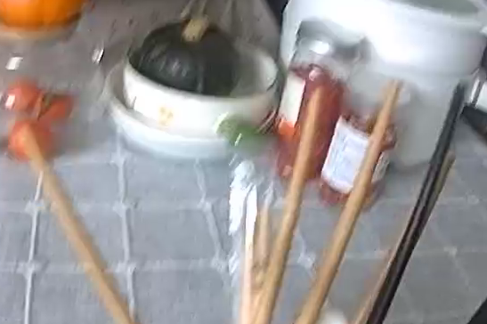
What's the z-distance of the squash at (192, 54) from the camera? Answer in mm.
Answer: 485
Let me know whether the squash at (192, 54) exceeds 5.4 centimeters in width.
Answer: Yes
